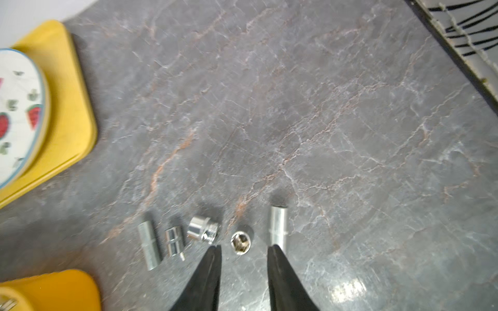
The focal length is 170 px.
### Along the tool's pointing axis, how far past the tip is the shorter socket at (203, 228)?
6.3 cm

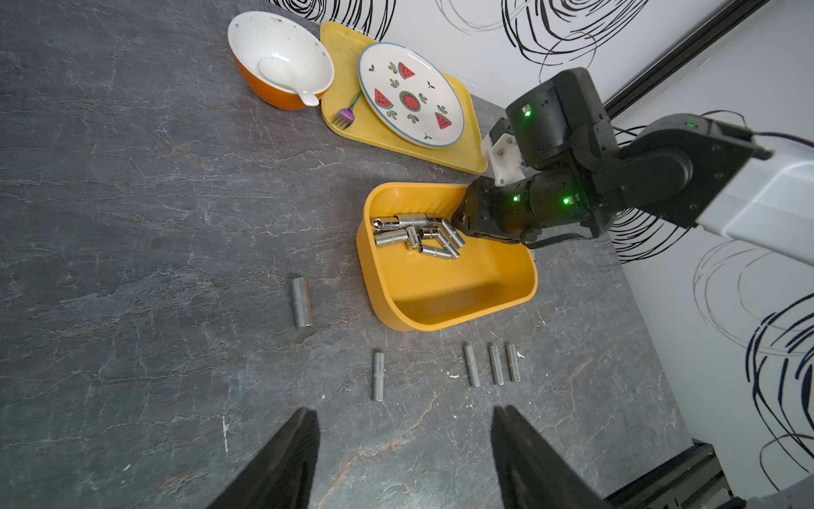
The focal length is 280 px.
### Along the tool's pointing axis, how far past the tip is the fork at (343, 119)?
39.1 cm

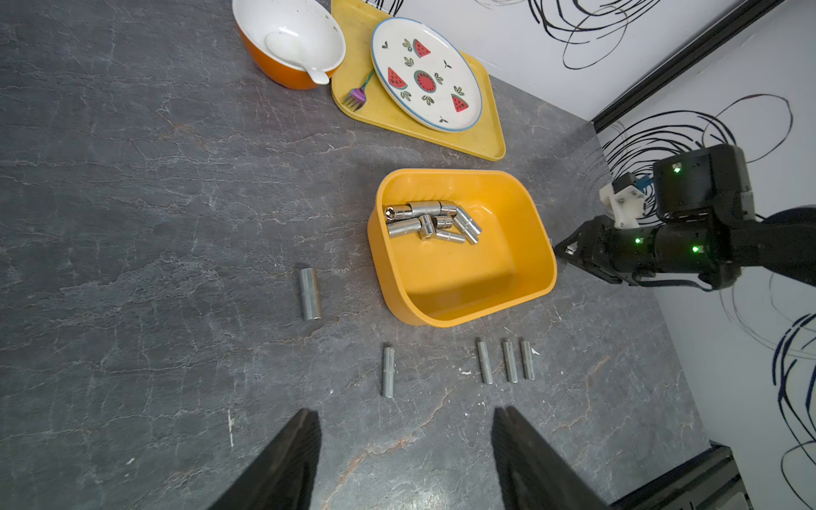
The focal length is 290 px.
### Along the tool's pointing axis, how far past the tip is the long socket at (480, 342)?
21.0 cm

